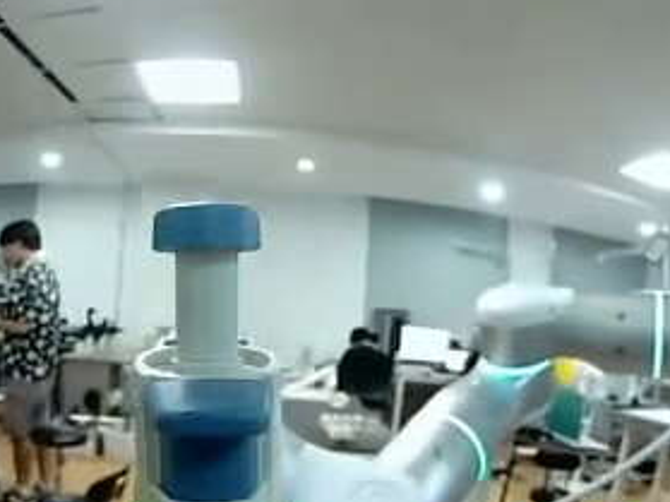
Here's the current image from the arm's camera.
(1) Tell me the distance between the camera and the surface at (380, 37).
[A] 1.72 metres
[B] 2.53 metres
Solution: [B]
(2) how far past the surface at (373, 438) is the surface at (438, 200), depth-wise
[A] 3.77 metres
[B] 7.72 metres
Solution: [A]
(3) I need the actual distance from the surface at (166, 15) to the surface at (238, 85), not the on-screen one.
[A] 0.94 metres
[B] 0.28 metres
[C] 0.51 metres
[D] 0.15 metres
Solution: [A]
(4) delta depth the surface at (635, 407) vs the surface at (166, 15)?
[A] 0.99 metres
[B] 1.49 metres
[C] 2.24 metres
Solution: [B]
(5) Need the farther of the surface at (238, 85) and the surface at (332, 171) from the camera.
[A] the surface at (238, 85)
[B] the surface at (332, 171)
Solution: [B]
